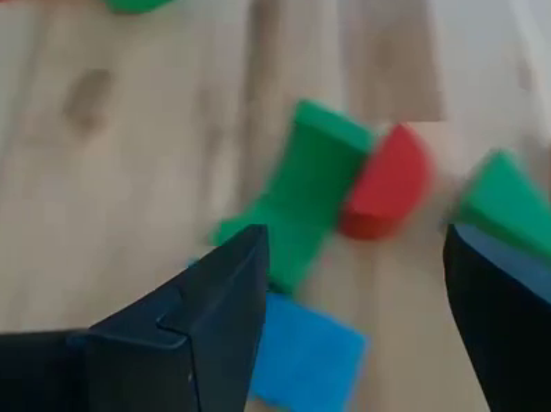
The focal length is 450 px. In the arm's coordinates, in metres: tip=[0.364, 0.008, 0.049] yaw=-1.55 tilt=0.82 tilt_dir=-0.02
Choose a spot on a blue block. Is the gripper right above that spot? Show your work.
Blue block: pixel (312, 350)
Where the gripper would land: (341, 291)
Error right in the picture ≈ -0.010 m
Error up in the picture ≈ -0.020 m
Picture right, in the arm's axes = (cos(yaw), sin(yaw)) = (cos(-1.55), sin(-1.55)) = (0.021, -1.000)
Picture up, in the arm's axes = (-sin(yaw), cos(yaw)) = (1.000, 0.021)
Move = error right × picture right + error up × picture up = -0.010 × (0.021, -1.000) + (-0.020) × (1.000, 0.021) = (-0.020, 0.010) m
Goal = tip + move = (0.364, 0.008) + (-0.020, 0.010) = (0.344, 0.018) m
Distance to move = √((-0.020)² + 0.010²) = 0.022 m
Lined up (within 0.02 m)? 0.022 ≥ 0.02, so no
